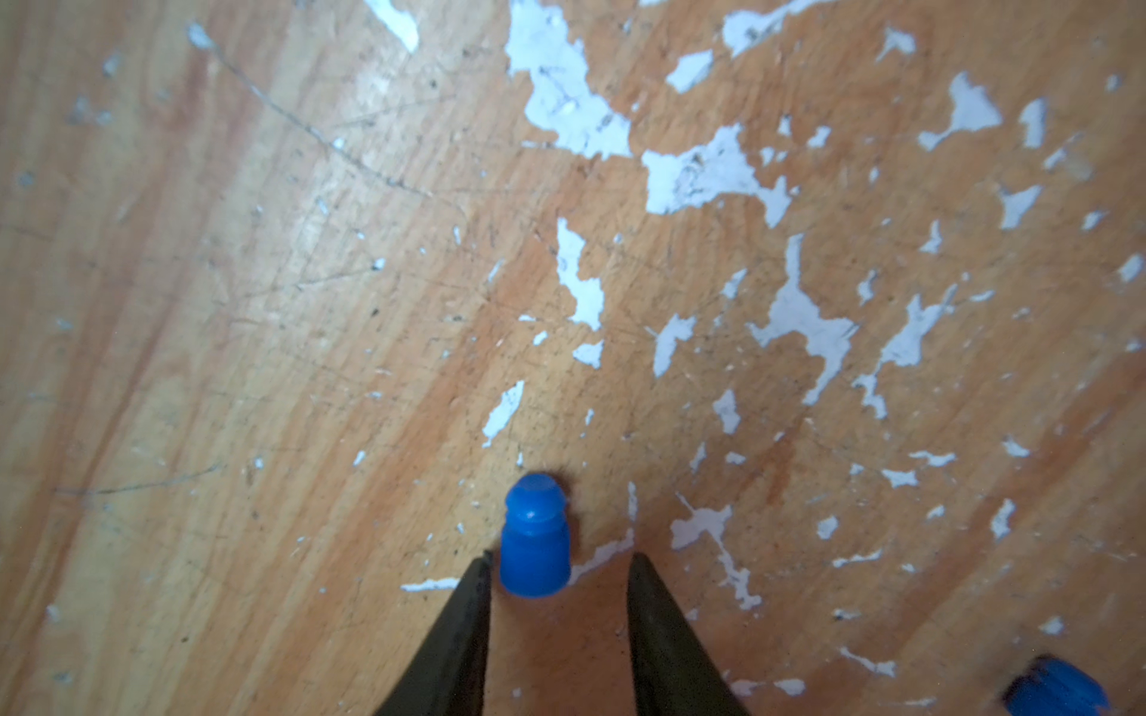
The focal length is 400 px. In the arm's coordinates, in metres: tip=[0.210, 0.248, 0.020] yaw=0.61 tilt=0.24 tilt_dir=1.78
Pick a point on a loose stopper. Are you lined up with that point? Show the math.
Loose stopper: at (533, 546)
Where the gripper would land: (563, 577)
Error right in the image ≈ -0.007 m
Error up in the image ≈ 0.011 m
Image right, in the arm's axes = (cos(yaw), sin(yaw)) = (cos(0.61), sin(0.61)) = (0.820, 0.573)
Image up, in the arm's axes = (-sin(yaw), cos(yaw)) = (-0.573, 0.820)
Move = error right × image right + error up × image up = -0.007 × (0.820, 0.573) + 0.011 × (-0.573, 0.820) = (-0.012, 0.005) m
Target = tip + move = (0.210, 0.248) + (-0.012, 0.005) = (0.198, 0.253) m
Distance to move = √((-0.012)² + 0.005²) = 0.013 m
Lined up (within 0.02 m)? 0.013 < 0.02, so yes
